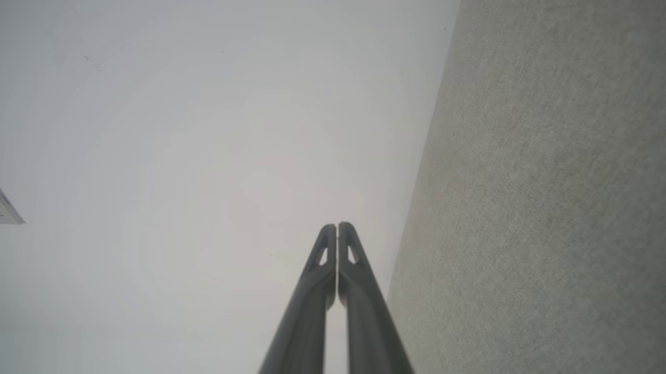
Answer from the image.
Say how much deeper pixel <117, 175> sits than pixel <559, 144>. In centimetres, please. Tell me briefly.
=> Roughly 46.9 centimeters farther from the camera.
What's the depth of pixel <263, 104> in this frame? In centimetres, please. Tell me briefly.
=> About 56.3 centimeters.
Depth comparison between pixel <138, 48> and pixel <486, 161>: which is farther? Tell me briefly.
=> pixel <138, 48>
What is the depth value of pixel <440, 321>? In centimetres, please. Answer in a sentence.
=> I'd estimate 30.7 centimeters.
